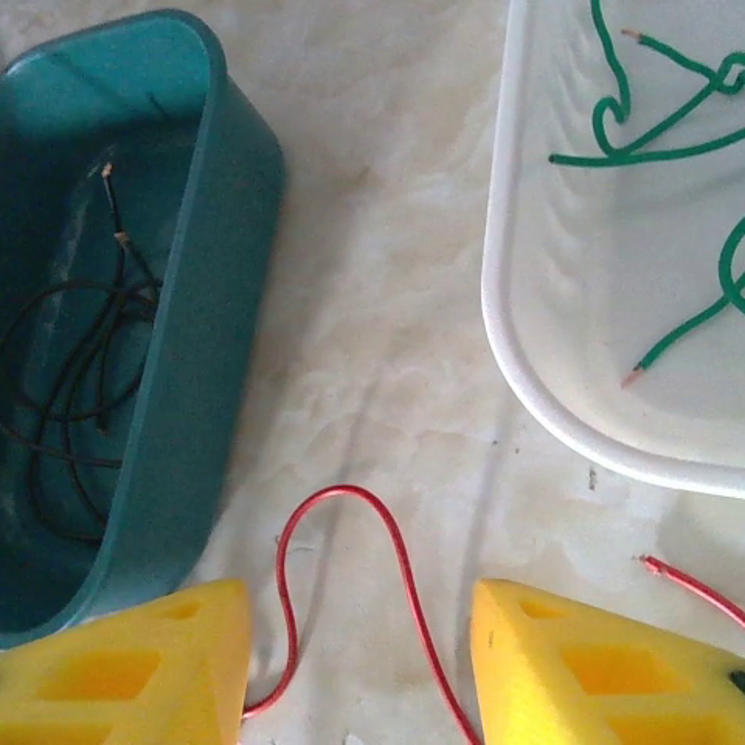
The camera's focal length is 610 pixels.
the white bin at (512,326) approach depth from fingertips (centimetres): 7.2
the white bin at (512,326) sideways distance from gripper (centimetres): 3.8 to the right
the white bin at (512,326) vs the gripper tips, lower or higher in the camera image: higher
